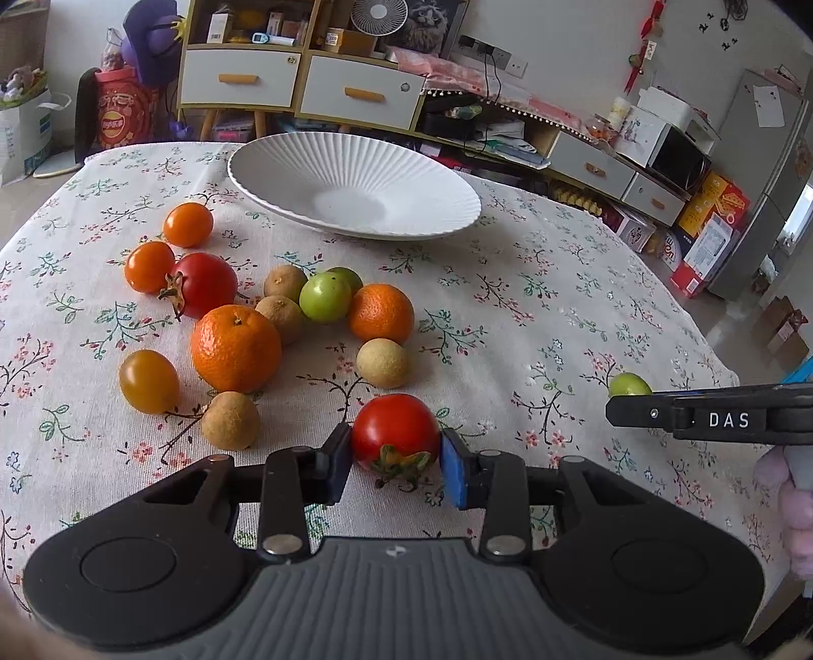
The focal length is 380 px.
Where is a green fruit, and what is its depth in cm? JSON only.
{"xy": [325, 299], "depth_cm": 18.6}
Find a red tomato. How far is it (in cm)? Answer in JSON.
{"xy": [396, 427], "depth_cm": 13.6}
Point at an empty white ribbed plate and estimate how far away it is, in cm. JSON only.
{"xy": [406, 167], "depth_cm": 35.2}
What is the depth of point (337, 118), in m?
1.032
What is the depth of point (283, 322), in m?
0.186
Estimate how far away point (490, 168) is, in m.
1.273
